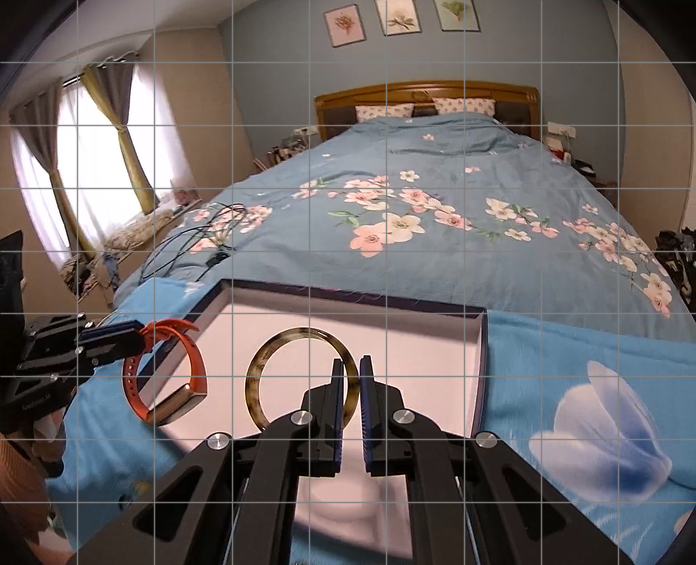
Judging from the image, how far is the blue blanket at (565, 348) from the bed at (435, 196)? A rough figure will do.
~58 centimetres

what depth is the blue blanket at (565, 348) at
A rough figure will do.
~18 centimetres

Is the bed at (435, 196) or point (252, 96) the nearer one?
the bed at (435, 196)

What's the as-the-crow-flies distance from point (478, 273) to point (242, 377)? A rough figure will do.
~35 centimetres

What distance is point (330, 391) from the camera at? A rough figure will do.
~9 centimetres

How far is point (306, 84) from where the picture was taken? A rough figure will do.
~177 centimetres

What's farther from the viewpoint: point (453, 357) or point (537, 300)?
point (537, 300)

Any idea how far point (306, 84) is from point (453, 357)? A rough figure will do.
~255 centimetres

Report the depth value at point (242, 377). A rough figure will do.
~23 centimetres

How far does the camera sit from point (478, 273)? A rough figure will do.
~37 centimetres

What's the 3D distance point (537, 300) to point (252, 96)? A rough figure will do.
~294 centimetres

